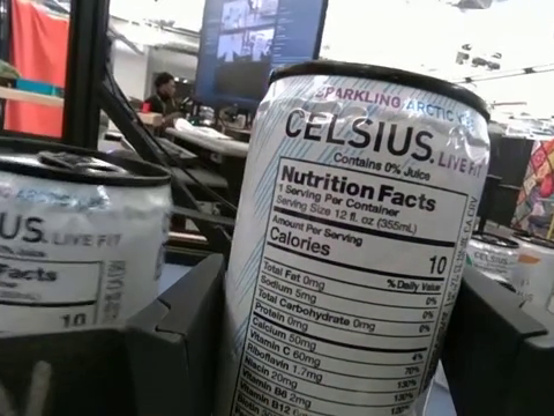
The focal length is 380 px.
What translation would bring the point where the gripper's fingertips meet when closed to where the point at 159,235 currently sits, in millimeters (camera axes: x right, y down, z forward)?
(-50, -11, 2)

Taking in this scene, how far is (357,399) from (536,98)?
554.0cm

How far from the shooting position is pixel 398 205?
69 mm

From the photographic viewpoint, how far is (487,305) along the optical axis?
73 mm

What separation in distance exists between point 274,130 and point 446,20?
5549 millimetres

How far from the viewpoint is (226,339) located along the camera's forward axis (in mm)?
84

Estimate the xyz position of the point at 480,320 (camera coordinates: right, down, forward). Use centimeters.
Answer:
(4.2, 2.3, 7.5)

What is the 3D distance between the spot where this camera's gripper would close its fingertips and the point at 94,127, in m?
0.493

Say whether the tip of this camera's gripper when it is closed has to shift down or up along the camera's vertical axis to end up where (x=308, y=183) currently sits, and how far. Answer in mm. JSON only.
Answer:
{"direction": "up", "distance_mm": 23}

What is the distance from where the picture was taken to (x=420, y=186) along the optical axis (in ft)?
0.228

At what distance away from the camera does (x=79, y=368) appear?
0.136 feet

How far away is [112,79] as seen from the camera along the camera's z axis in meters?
0.503

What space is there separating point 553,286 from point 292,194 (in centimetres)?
43.5

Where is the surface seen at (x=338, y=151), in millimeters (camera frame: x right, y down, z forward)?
(12, -11, 70)

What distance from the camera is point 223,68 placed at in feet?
4.126

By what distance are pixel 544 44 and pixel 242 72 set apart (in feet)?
15.534

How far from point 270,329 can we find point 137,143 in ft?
1.580

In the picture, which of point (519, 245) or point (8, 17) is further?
point (8, 17)

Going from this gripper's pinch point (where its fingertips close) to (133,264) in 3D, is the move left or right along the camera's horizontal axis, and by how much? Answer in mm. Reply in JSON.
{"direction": "left", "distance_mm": 54}

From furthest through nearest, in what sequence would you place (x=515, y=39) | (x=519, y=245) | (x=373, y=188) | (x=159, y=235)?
(x=515, y=39) → (x=519, y=245) → (x=159, y=235) → (x=373, y=188)

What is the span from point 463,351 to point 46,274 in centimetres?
9.7

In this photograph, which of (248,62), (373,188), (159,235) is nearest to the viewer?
(373,188)

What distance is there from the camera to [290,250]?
0.074 meters

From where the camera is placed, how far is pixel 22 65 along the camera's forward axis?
265.8 cm

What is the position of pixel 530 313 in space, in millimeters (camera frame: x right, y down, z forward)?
(48, 20, 68)

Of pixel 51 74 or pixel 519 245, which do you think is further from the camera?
pixel 51 74

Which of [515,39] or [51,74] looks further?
[515,39]
